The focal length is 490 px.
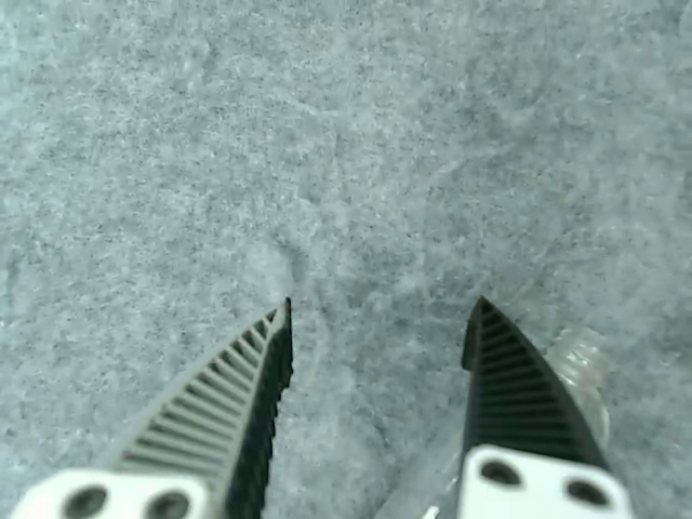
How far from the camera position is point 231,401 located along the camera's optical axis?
0.094 meters

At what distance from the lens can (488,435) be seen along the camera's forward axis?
86 millimetres

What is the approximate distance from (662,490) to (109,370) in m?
0.195

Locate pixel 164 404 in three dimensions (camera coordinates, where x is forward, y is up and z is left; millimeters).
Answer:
(93, -27, 34)

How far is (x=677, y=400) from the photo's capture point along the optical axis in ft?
0.567

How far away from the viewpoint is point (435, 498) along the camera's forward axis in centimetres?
16.5

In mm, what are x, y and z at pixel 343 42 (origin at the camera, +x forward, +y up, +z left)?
(184, 83, 1)

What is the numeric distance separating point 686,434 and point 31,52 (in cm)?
27.3

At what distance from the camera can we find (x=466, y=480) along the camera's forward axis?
75 millimetres

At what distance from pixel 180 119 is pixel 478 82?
0.365ft

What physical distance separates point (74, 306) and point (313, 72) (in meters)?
0.118

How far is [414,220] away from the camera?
17.6 cm

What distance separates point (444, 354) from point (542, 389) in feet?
0.244

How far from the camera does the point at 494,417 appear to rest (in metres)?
0.090

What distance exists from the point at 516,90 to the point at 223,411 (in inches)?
6.22

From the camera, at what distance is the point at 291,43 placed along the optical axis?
183 mm

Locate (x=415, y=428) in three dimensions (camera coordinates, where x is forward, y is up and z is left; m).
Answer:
(0.167, -0.056, -0.024)

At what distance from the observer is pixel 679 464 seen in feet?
0.559
